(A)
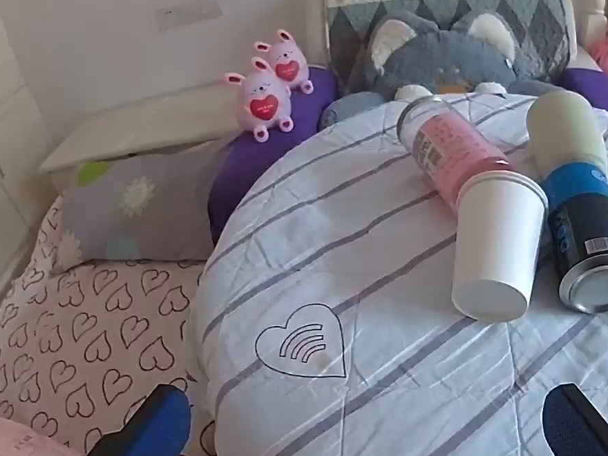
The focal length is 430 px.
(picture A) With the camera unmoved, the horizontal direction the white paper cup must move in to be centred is left.
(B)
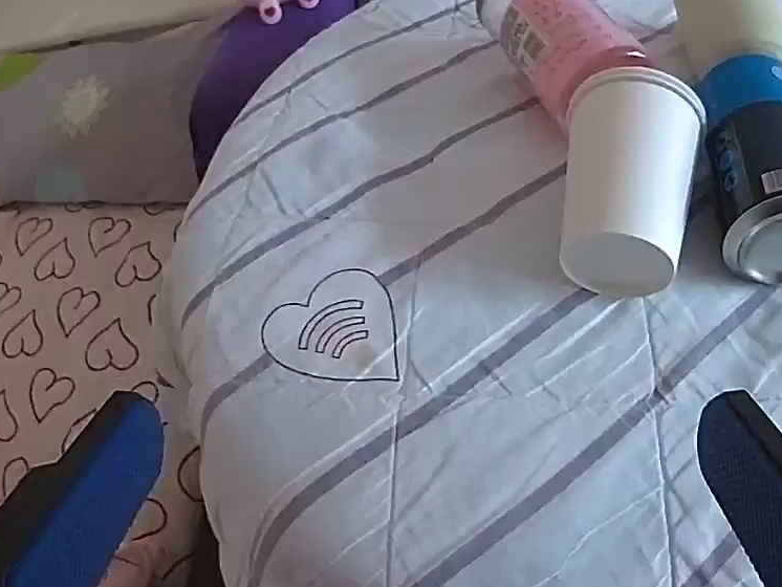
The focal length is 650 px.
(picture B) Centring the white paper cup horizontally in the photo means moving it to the left.
